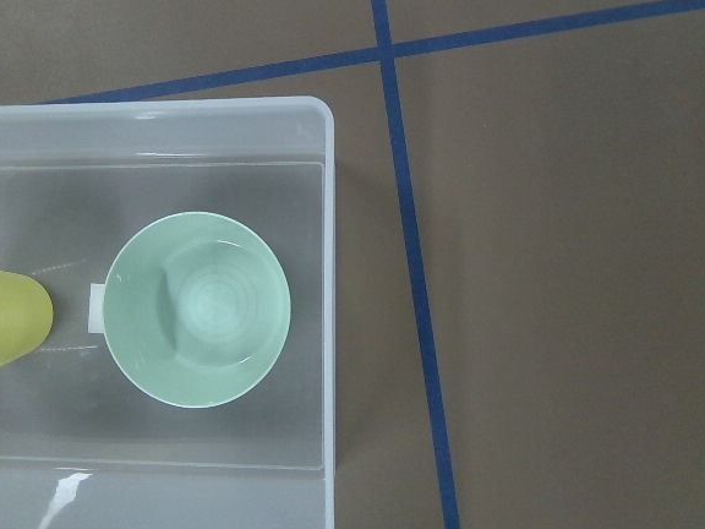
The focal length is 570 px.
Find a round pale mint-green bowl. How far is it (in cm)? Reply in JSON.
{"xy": [195, 289], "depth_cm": 39.6}
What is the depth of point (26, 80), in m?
0.421
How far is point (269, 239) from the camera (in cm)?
39.4
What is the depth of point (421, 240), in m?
0.385
